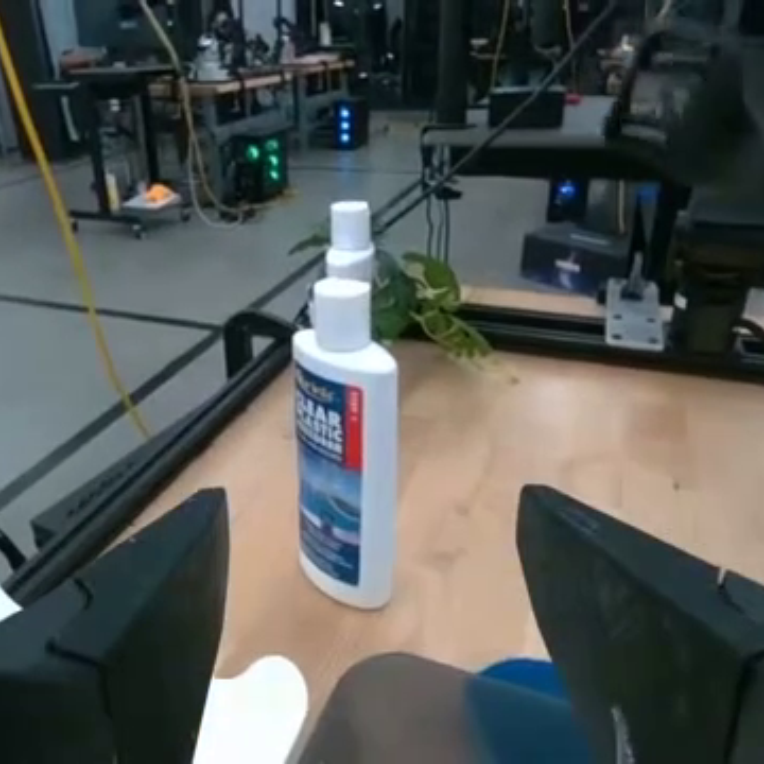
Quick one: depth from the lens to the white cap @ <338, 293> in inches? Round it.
13 in
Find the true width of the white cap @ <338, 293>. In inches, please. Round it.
1 in
